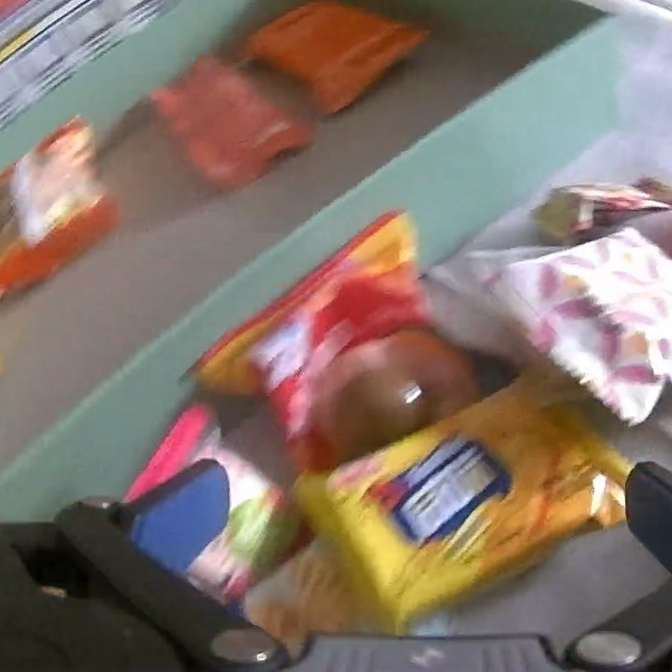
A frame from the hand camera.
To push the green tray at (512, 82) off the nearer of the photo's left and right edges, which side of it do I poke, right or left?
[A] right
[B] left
B
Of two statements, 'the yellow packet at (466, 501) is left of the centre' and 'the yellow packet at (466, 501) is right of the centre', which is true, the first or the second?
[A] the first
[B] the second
B
